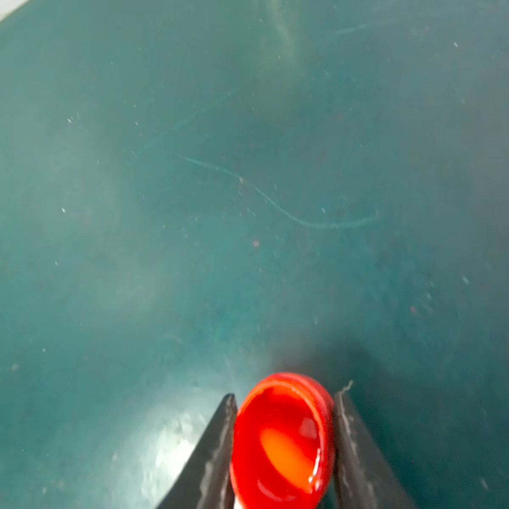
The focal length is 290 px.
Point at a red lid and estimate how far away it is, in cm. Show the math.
Position in the image: (281, 469)
Edges: (233, 440), (333, 440)
Span in pixels = 333 - 233 = 100 px
Real span: about 2.8 cm
Distance from the camera = focal length * real span / span in pixels = 290 * 2.8 / 100 = 8.1 cm
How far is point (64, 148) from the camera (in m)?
0.184
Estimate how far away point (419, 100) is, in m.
0.142
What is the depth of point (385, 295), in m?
0.117
